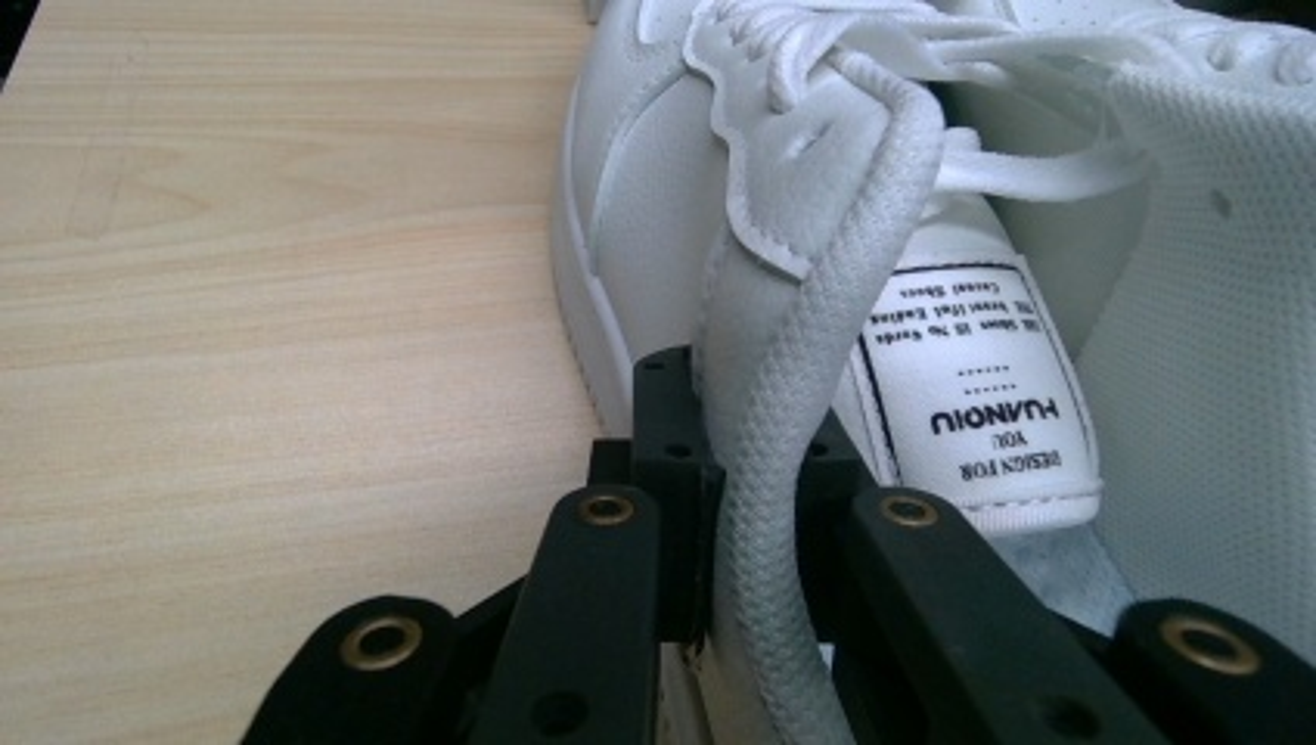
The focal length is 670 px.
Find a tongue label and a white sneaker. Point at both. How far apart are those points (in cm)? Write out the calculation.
Tongue label: at (976, 411), depth ≈ 10.1 cm
White sneaker: at (696, 231), depth ≈ 10.0 cm
Difference across the image ≈ 5.0 cm
Depth difference = 10.1 - 10.0 = 0.1 cm
Distance = √(difference across the image² + depth difference²) = √(5.0² + 0.1²) = 5.0 cm
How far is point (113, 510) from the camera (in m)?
0.14
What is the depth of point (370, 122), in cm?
20.7
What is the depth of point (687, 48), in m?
0.12
